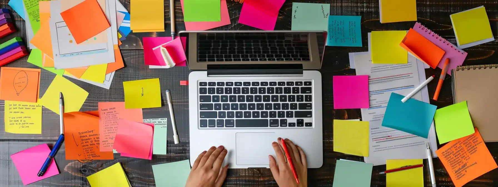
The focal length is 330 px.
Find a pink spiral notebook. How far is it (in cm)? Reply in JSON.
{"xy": [444, 46], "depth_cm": 80.3}
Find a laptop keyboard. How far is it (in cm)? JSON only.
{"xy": [255, 105], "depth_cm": 78.4}
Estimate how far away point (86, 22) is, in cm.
80.6
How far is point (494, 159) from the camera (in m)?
0.802
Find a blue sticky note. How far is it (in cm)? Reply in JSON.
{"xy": [409, 115], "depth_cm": 79.3}
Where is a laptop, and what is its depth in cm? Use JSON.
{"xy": [255, 93], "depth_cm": 78.5}
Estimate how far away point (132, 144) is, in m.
0.800
